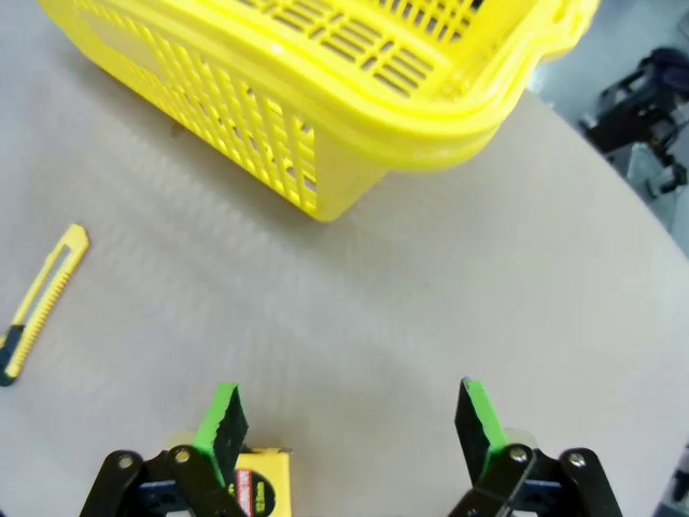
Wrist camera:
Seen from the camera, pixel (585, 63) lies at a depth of 62.7 in.
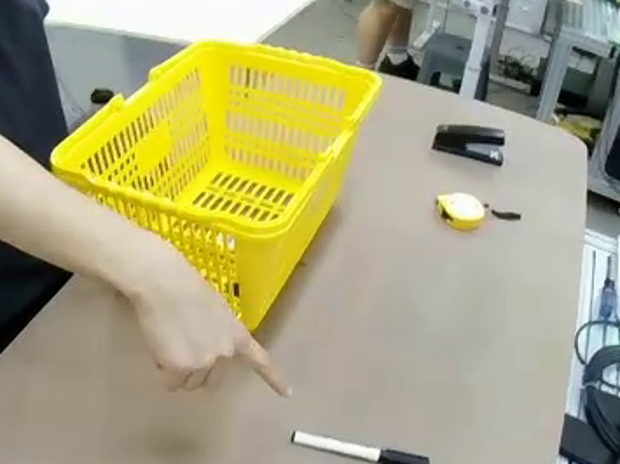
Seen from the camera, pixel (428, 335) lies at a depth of 28.2 in.
